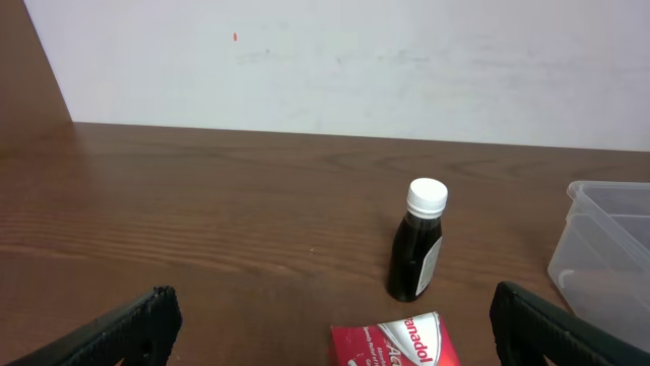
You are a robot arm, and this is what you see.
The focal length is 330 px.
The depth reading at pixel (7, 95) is 53.7 cm.
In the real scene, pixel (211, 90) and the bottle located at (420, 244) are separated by 47.7 cm, point to point.
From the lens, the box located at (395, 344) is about 22.8 cm away.
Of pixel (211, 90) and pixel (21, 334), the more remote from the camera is pixel (211, 90).
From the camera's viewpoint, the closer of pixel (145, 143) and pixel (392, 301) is pixel (392, 301).
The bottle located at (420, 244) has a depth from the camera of 26.9 cm.
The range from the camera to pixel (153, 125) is 64.2 cm.
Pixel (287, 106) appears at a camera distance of 58.8 cm.
